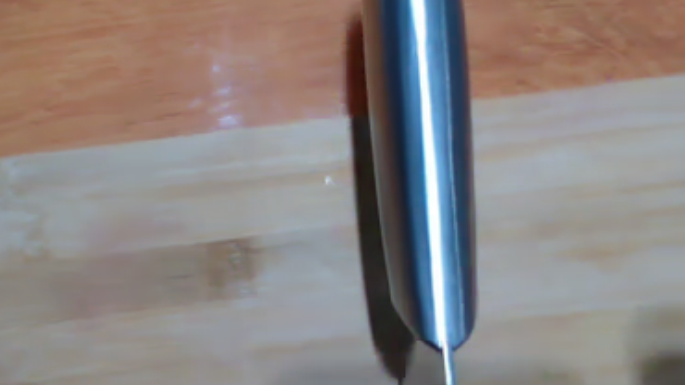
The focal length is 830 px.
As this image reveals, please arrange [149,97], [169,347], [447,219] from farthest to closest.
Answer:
[149,97] → [169,347] → [447,219]

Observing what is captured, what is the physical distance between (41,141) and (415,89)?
189 millimetres

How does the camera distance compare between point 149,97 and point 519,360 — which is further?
point 149,97

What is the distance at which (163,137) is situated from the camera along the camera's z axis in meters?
0.317

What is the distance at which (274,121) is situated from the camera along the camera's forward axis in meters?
0.321

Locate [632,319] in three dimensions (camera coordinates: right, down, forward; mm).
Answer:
(102, 45, 303)

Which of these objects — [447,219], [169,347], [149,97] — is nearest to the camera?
[447,219]

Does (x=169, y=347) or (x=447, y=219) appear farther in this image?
(x=169, y=347)

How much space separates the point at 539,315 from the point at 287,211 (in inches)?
3.79

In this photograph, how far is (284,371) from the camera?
0.293m

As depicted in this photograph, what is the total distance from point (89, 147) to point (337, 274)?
10.7cm

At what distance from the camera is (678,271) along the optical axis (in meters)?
0.306

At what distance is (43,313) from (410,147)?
173 millimetres

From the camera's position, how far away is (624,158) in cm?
30.9

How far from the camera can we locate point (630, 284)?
11.97 inches

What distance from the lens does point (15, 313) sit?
11.46 inches

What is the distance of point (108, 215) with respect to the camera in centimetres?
29.6

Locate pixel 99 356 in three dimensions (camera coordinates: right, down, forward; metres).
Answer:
(-0.086, 0.058, 0.290)

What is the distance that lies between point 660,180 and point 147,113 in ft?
0.623

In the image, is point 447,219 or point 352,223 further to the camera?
point 352,223

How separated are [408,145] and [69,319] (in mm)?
167

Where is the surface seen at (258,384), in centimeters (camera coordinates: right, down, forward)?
(-3.0, 6.8, 29.2)

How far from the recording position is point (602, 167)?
0.308m
